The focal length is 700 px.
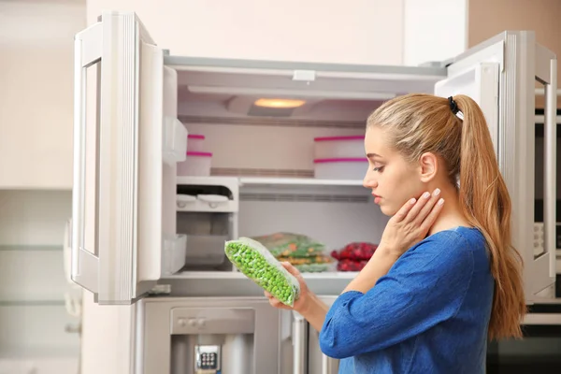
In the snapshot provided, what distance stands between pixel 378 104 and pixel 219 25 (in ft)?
1.84

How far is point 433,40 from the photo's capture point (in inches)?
81.3

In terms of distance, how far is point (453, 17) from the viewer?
1.99m

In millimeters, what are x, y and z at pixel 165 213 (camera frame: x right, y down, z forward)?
(-285, 66, 1721)

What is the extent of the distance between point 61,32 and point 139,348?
111 centimetres

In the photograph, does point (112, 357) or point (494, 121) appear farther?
point (112, 357)

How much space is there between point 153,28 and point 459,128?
4.12 feet

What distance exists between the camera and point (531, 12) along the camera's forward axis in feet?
6.75

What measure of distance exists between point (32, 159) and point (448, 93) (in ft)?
4.28

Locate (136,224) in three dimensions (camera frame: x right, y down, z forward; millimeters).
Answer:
(-299, 78, 1441)

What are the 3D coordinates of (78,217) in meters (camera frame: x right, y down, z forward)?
(-0.41, 0.06, 1.42)

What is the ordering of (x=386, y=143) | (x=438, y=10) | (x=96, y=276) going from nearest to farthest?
1. (x=386, y=143)
2. (x=96, y=276)
3. (x=438, y=10)

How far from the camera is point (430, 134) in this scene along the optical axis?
1.08 metres

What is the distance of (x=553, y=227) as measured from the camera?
4.80ft

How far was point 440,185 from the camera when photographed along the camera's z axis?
1.10m

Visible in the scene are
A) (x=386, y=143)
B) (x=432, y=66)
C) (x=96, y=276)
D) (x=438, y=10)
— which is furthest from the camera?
(x=438, y=10)

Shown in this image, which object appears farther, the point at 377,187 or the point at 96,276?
the point at 96,276

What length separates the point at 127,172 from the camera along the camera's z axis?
4.70ft

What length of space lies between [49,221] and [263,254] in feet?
4.25

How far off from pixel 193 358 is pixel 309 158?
0.83 meters

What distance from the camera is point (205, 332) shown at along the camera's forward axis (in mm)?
1710

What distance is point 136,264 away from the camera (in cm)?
146

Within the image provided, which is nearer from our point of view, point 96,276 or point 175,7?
point 96,276
